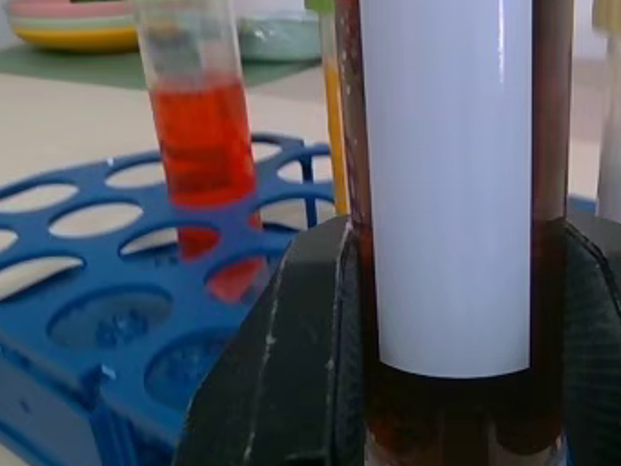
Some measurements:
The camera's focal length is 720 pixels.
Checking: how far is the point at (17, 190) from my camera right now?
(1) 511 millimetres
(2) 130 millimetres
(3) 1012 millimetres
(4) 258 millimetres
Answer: 4
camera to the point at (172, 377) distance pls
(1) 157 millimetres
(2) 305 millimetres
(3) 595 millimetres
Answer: 1
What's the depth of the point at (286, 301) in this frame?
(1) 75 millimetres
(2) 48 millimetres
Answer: 1
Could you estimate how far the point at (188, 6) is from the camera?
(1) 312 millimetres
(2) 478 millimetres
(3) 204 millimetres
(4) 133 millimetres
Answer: 3
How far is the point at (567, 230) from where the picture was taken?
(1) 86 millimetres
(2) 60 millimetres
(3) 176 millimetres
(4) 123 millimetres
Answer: 1
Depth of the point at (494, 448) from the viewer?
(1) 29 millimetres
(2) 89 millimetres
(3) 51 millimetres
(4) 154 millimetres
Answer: 2
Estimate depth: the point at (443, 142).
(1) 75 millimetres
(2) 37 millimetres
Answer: 1
